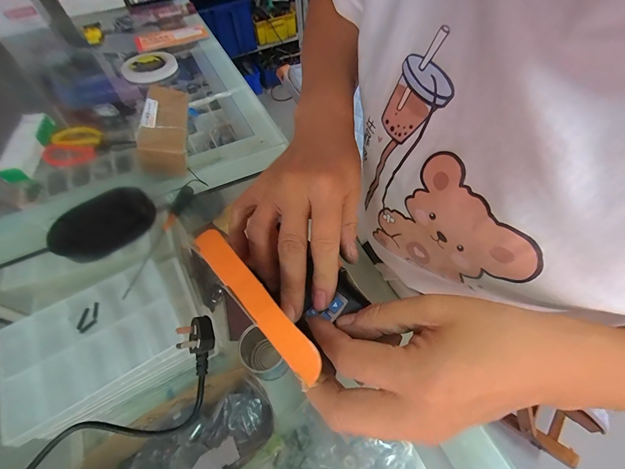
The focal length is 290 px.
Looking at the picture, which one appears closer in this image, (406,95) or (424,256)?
(406,95)

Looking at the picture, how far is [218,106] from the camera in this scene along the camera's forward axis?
2.429 ft

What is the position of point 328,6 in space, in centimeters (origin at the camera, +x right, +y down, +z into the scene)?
(1.6, -22.0, 28.4)

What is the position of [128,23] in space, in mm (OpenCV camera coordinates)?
(-486, -557, 775)

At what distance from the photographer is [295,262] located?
0.593 feet

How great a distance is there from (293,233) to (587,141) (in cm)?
15.0

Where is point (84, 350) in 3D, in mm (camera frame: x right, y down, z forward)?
(-350, 178, 451)

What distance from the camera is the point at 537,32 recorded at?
13.4cm

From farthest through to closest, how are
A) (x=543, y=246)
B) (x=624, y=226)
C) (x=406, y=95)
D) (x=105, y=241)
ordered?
(x=105, y=241) > (x=406, y=95) > (x=543, y=246) > (x=624, y=226)

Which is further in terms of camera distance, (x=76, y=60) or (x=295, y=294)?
(x=76, y=60)

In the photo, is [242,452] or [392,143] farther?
[242,452]

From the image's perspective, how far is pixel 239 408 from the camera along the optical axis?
0.488 m

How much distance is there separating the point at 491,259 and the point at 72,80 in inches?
53.71

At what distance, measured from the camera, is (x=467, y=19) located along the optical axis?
0.154 metres

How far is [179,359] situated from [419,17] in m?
0.526

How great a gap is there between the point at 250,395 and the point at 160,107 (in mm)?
503

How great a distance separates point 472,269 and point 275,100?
214.7 centimetres

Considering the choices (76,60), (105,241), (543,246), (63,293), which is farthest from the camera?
(76,60)

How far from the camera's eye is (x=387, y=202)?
24.0cm

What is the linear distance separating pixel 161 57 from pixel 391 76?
0.702 m

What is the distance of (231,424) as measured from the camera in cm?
48.2

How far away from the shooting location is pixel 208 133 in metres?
0.662

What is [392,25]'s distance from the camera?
195mm
